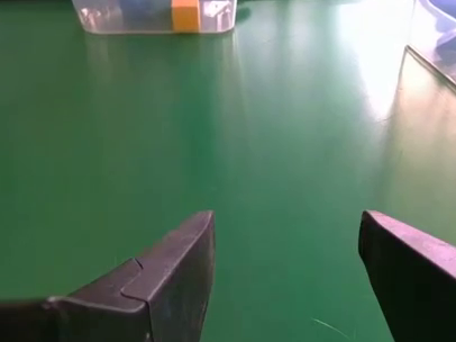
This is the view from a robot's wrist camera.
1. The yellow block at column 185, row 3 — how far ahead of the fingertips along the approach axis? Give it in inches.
14.4 inches ahead.
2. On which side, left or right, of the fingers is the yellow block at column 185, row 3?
Left, that's it.
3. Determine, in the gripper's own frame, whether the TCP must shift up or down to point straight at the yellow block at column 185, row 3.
The gripper should go up.
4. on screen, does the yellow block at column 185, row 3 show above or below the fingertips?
The yellow block at column 185, row 3 appears above the fingertips in the photo.
